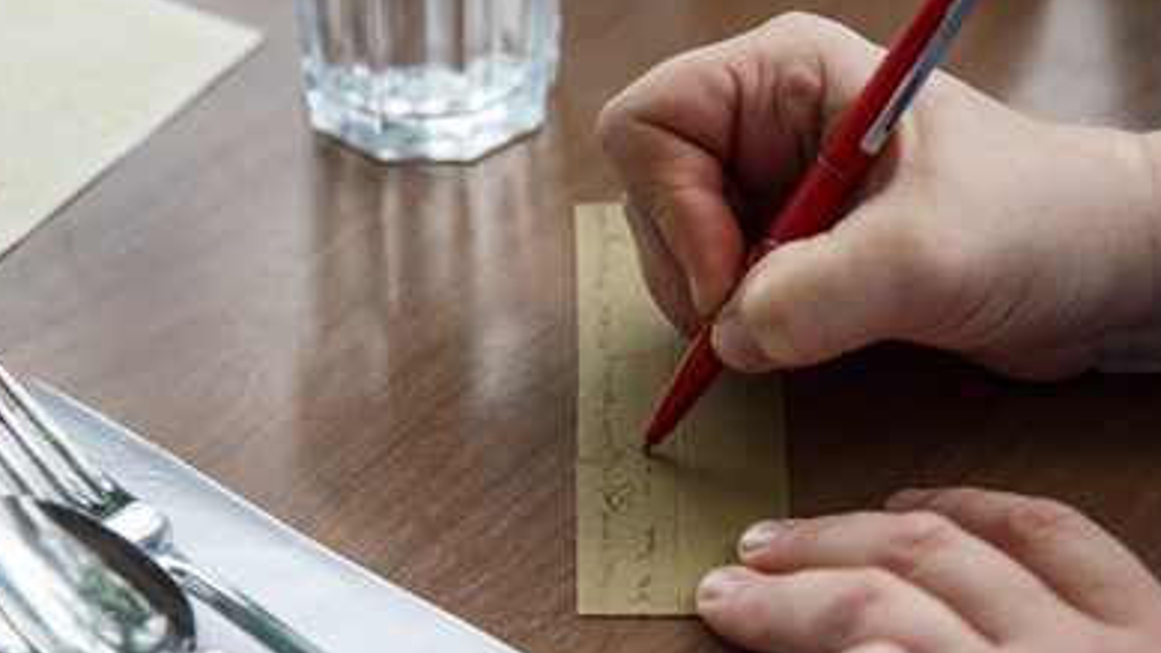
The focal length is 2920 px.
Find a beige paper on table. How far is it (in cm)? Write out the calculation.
Pixel: (684, 469)
Edges: (613, 204), (690, 612)
Size in pixels = √((690 - 613)² + (612 - 204)²) = 415 px
Actual size ≈ 8.8 cm
Distance from the camera = focal length × actual size / size in pixels = 2920 × 8.8 / 415 = 61.9 cm
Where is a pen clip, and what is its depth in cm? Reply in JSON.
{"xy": [926, 61], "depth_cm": 58.6}
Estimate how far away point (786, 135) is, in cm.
64.2
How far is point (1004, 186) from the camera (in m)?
0.62
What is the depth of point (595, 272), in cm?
66.6
